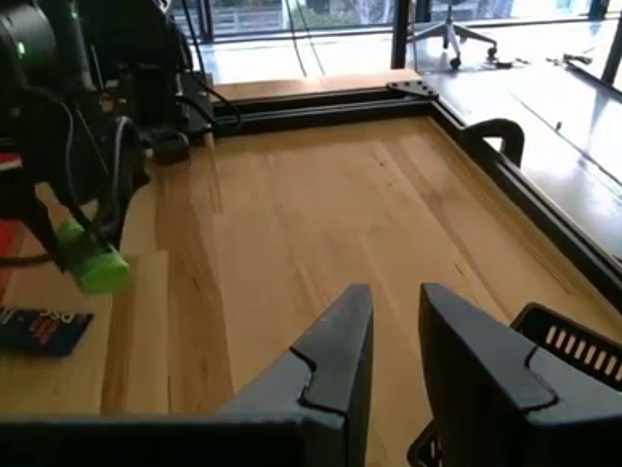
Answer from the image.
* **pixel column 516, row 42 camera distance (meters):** 3.56
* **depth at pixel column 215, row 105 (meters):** 0.71
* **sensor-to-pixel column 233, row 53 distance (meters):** 3.42
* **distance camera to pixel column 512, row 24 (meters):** 3.69
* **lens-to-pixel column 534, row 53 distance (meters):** 3.47
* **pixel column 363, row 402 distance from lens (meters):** 0.08
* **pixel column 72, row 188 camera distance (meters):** 0.35
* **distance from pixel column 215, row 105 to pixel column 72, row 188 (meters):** 0.40
